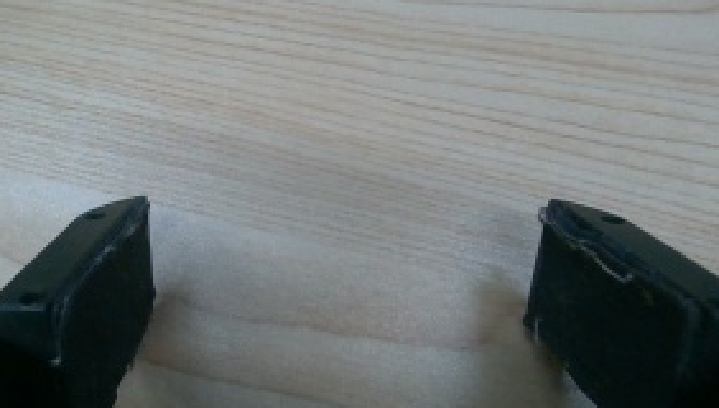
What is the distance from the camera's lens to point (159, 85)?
0.416 ft

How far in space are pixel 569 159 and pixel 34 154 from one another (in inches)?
4.66

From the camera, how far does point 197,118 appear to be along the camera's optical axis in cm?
12.3

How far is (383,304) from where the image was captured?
107mm

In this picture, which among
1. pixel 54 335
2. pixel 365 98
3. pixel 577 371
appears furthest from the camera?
pixel 365 98

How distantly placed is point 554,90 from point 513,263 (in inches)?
1.90

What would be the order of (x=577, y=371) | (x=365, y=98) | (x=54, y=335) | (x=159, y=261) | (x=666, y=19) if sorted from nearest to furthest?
1. (x=54, y=335)
2. (x=577, y=371)
3. (x=159, y=261)
4. (x=365, y=98)
5. (x=666, y=19)

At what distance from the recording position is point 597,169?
12.9 centimetres

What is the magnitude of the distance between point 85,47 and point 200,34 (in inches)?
1.13

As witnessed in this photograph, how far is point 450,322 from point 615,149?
58 mm

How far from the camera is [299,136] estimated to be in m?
0.124

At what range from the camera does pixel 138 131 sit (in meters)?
0.120

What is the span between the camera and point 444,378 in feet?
0.331

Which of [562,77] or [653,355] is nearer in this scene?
[653,355]

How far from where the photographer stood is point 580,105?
0.449 ft

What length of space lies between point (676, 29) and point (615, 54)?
20mm

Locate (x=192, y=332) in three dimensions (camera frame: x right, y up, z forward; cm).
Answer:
(-3.1, -2.4, 9.9)

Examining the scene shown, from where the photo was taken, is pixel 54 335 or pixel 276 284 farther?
pixel 276 284

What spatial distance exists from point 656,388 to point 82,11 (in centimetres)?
14.4

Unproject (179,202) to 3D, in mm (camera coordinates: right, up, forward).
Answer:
(-38, 0, 112)

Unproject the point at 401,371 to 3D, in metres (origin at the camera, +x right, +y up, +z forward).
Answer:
(0.007, -0.030, 0.101)

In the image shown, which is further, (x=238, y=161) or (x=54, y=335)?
(x=238, y=161)

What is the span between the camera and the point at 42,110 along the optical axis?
0.119 m
